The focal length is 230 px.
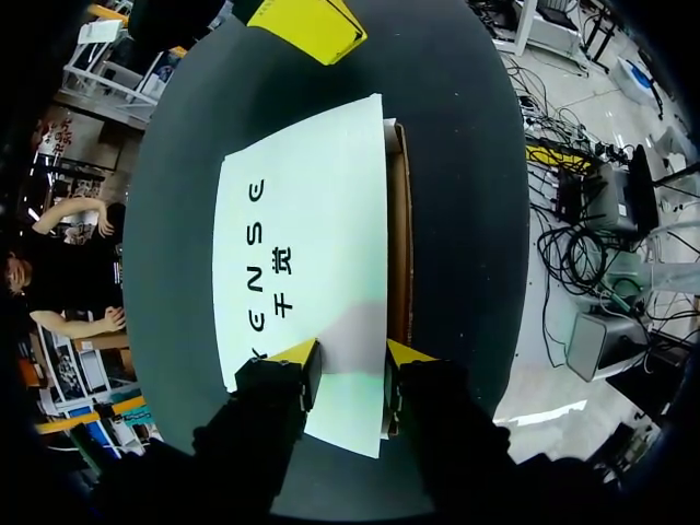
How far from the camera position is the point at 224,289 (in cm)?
14.3

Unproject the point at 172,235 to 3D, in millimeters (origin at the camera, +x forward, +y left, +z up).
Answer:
(238, 238, 28)

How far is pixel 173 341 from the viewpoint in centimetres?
24.1

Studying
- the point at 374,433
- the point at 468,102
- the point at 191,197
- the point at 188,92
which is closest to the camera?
the point at 374,433

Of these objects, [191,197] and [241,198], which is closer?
[241,198]

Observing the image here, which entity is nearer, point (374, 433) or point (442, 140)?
point (374, 433)

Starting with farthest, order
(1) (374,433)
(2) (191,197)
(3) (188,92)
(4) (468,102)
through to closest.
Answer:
1. (3) (188,92)
2. (2) (191,197)
3. (4) (468,102)
4. (1) (374,433)

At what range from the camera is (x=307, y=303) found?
0.107 meters

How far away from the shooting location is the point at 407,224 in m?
0.145

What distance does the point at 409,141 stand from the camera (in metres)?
0.149

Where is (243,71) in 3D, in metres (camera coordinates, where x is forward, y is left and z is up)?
(0.212, 0.148, 0.252)

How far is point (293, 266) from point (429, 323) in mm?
96

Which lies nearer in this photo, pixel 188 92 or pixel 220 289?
pixel 220 289

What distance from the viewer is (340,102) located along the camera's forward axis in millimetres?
166

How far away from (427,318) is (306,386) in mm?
97

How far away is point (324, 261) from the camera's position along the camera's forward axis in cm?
10.3

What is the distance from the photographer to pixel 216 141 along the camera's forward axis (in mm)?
214

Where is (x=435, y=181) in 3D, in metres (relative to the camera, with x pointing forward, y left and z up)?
(0.144, -0.057, 0.052)

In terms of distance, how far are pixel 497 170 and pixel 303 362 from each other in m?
0.166

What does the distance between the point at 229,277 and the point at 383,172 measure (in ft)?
0.387

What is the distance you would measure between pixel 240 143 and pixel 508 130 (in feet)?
0.810

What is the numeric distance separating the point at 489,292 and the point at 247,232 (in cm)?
16.0

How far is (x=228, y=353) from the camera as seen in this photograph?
0.473 feet
